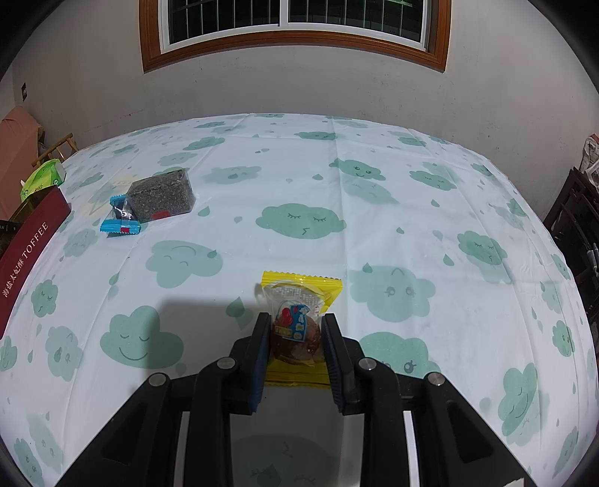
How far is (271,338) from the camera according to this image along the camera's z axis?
0.345 feet

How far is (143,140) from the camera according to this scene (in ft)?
1.22

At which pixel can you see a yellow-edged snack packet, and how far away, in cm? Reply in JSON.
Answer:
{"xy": [301, 290], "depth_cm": 11.3}

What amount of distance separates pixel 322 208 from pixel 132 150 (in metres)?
0.41

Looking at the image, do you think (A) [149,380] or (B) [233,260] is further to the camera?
(B) [233,260]

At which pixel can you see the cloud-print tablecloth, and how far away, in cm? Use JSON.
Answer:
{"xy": [374, 225], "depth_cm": 18.8}

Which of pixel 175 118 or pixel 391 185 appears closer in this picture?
pixel 391 185

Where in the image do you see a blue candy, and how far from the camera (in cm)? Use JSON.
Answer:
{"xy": [120, 225], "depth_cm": 17.0}

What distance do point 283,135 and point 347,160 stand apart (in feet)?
0.41

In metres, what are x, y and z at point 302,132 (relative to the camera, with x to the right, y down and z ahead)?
(0.012, -0.206, 0.334)

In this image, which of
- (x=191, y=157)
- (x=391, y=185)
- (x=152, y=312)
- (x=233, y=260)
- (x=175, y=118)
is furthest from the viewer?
(x=175, y=118)

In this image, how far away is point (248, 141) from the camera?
0.31m

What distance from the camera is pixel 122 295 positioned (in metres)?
0.14

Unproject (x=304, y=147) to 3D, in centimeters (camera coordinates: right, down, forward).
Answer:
(1.3, -15.4, 29.1)

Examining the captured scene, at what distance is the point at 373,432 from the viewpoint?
0.04 metres

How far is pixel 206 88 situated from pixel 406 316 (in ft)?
4.14

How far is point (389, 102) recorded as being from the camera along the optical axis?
32.97 inches

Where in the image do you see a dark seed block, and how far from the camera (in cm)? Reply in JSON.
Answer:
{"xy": [161, 195], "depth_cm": 17.4}

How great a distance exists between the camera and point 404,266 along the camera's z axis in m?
0.16

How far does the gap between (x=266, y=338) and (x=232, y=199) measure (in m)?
0.15

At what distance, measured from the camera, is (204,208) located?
0.658ft
